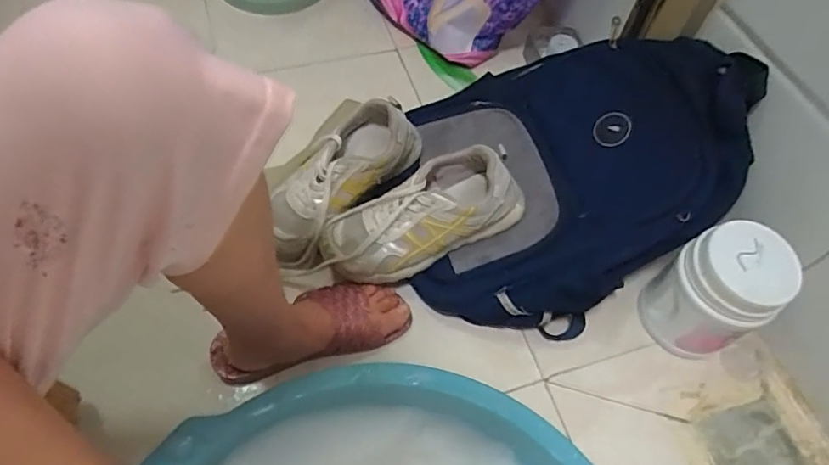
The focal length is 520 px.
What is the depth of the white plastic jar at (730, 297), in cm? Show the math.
Edges: (648, 334), (789, 243)
Actual size parallel to the image plane ≈ 19.5 cm
Apparent size = √((789 - 648)² + (334 - 243)²) = 168 px
Distance from the camera = focal length · actual size / apparent size = 520 · 19.5 / 168 = 60.4 cm
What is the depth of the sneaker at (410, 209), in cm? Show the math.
Edges: (325, 264), (509, 171)
Actual size parallel to the image plane ≈ 25.2 cm
Apparent size = √((509 - 325)² + (264 - 171)²) = 206 px
Distance from the camera = focal length · actual size / apparent size = 520 · 25.2 / 206 = 63.6 cm
